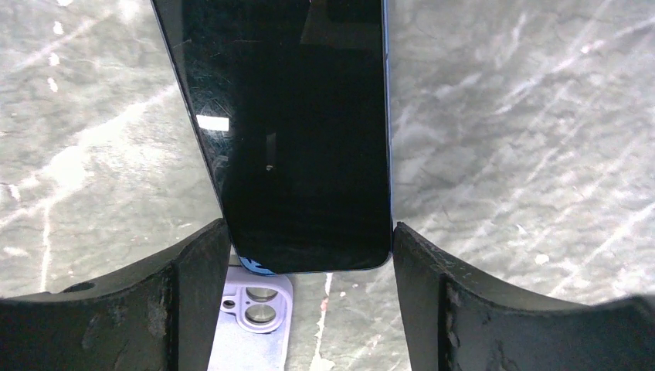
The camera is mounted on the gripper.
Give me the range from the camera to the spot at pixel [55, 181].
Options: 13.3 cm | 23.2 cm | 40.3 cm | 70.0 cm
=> 13.3 cm
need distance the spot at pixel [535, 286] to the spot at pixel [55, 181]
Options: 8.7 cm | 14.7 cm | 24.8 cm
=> 24.8 cm
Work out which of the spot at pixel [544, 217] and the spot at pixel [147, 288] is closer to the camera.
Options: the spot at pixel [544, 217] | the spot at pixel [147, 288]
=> the spot at pixel [147, 288]
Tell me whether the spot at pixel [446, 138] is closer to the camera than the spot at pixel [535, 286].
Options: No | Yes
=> Yes
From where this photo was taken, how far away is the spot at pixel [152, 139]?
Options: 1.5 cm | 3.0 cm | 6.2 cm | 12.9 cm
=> 12.9 cm
